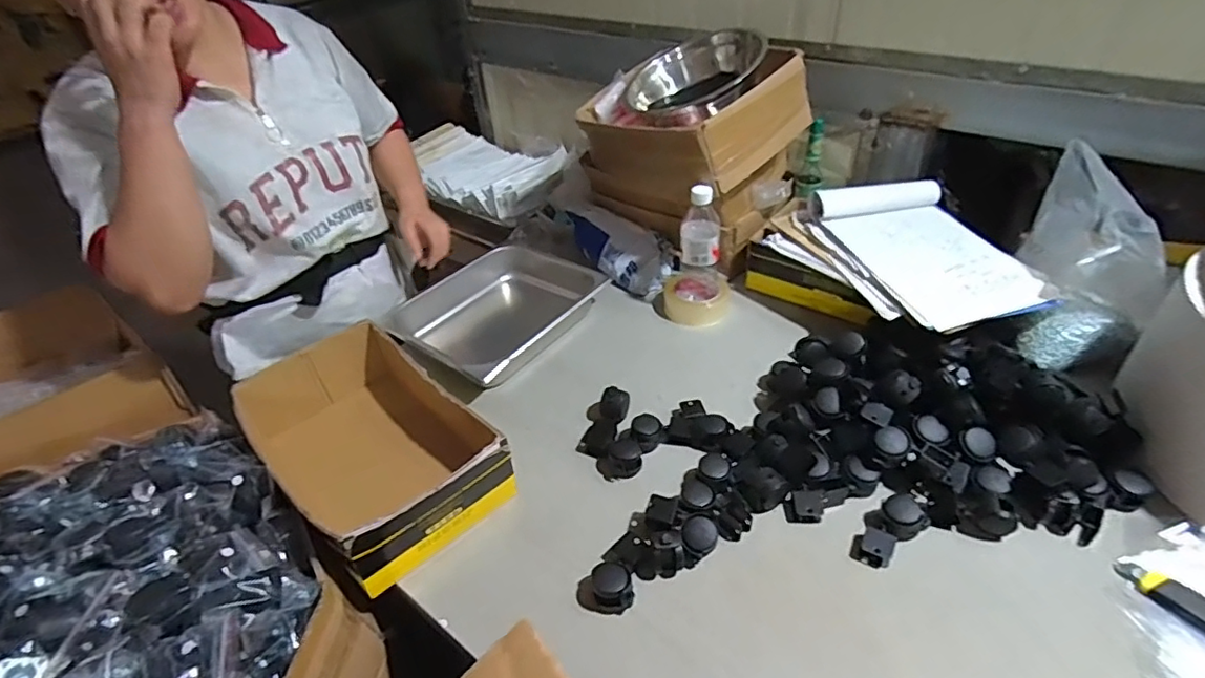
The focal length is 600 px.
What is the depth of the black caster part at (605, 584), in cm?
64.9
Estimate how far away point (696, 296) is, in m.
1.026
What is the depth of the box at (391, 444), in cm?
78.6
